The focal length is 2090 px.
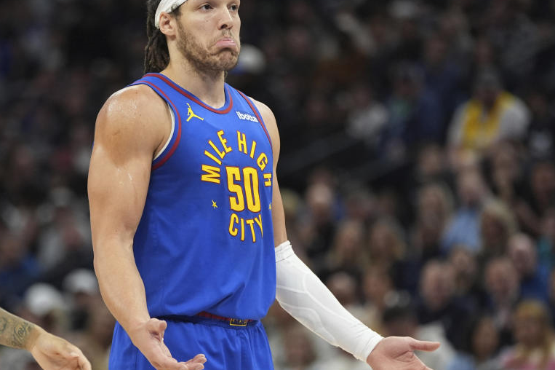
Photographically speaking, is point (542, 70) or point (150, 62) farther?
point (542, 70)

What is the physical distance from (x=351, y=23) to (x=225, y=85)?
19.5 metres

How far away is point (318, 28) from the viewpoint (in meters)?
29.1

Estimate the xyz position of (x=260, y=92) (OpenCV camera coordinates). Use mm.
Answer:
(-191, -1060, 23854)

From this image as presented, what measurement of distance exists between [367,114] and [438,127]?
214 cm

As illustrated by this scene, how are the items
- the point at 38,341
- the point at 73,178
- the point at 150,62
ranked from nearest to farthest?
1. the point at 38,341
2. the point at 150,62
3. the point at 73,178

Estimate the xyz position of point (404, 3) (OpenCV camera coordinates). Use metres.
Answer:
(1.68, -2.40, 27.61)

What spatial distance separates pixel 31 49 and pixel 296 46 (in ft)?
19.4

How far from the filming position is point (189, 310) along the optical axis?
793 cm

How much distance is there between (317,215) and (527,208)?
291 centimetres

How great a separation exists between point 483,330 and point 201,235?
814 cm

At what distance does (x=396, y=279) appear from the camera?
62.7ft

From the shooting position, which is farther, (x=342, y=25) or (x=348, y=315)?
(x=342, y=25)

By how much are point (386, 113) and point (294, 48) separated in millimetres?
2697

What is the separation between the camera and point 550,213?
58.1 feet

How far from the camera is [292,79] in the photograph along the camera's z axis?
1057 inches

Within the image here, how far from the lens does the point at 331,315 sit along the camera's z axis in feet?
29.5

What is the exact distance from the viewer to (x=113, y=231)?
7766mm

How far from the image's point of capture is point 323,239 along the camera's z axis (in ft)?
68.5

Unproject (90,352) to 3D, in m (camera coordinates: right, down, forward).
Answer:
(-1.67, 1.50, 18.67)

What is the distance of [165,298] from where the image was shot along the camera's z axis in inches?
313

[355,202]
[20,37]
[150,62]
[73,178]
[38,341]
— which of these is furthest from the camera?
[20,37]
